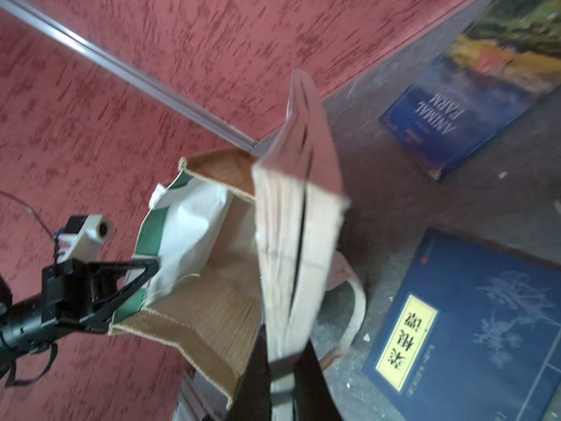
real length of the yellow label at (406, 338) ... 0.10 m.
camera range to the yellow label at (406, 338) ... 0.28 m.
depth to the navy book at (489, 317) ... 0.23 m.
